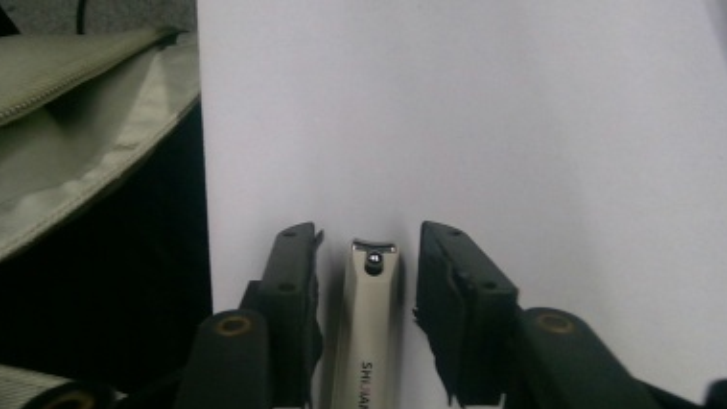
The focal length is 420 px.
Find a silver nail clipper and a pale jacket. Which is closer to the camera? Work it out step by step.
Silver nail clipper: pixel (367, 336), depth ≈ 8.6 cm
Pale jacket: pixel (41, 123), depth ≈ 17.5 cm
Compare the depths: 8.6 < 17.5
Closer to the camera: silver nail clipper
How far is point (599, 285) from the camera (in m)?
0.110
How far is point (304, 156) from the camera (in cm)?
11.9
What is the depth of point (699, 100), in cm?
12.2
